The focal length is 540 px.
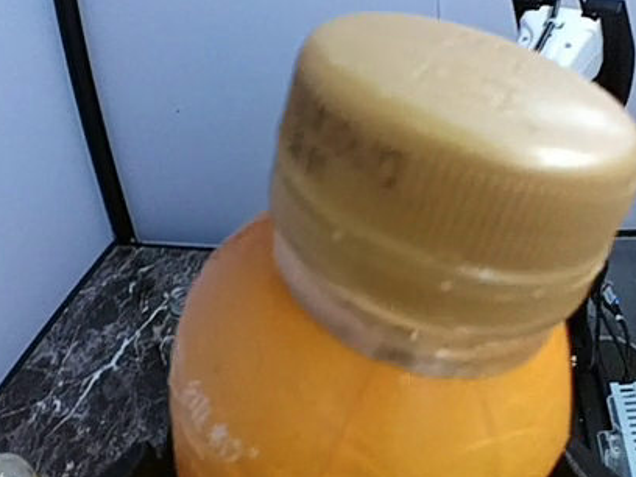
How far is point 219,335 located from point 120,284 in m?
0.847

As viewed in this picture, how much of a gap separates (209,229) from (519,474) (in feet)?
3.152

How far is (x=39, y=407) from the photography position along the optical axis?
62.9 cm

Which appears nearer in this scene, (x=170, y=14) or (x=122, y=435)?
(x=122, y=435)

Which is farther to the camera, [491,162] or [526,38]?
[526,38]

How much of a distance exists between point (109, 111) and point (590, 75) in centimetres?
81.2

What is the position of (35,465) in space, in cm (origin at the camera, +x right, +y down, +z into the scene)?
(-34.2, 28.0, 55.0)

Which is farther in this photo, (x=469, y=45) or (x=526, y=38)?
(x=526, y=38)

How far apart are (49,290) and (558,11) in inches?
32.29

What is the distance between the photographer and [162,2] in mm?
768

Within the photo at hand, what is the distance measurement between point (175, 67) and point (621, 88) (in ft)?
2.227

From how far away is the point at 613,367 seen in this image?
58.7cm

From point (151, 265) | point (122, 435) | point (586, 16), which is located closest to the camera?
point (586, 16)

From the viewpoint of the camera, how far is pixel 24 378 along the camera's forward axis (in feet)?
2.205

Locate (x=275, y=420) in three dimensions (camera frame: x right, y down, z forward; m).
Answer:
(-0.005, 0.020, 0.058)

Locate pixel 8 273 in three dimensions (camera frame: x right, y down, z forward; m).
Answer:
(-0.466, 0.062, 0.716)

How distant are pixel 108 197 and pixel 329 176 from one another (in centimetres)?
100.8

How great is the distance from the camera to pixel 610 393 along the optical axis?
1.825 ft

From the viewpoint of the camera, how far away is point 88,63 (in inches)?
33.33

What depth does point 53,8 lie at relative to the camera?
0.766 m

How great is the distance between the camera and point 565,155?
4.2cm

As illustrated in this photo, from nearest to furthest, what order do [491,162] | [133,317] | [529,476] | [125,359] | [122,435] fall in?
[491,162] → [529,476] → [122,435] → [125,359] → [133,317]

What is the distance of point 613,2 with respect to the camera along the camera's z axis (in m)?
0.328
